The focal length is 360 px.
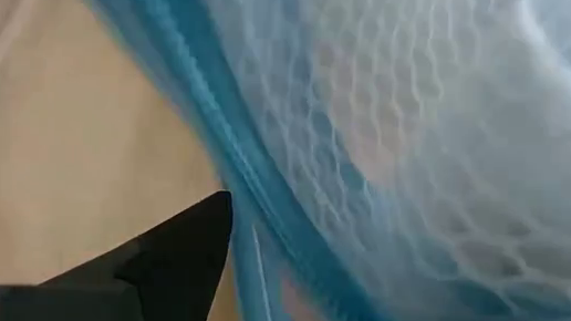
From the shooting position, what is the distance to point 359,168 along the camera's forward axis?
120 mm

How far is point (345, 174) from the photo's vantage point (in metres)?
0.121

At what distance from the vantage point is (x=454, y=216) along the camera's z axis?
9.7 cm

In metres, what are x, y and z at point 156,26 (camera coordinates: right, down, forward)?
(-0.049, -0.052, 0.140)

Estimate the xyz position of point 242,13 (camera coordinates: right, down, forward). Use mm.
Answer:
(-16, -57, 138)

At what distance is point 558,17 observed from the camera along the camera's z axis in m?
0.129

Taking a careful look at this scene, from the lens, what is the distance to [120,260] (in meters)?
0.067

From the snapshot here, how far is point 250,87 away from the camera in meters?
0.135

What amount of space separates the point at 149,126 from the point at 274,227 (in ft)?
0.196

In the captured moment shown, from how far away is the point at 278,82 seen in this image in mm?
135

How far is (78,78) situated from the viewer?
0.141 meters

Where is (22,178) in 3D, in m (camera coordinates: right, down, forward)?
(-0.088, 0.006, 0.127)

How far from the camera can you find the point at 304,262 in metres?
0.119

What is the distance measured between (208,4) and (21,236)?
0.335 ft

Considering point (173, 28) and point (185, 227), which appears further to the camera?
point (173, 28)

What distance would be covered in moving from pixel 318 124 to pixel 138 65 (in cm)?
7.5

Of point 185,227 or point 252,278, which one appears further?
point 252,278

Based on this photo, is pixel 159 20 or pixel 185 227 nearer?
pixel 185 227

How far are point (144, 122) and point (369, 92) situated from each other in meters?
0.084

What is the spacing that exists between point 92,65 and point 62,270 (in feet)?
0.248
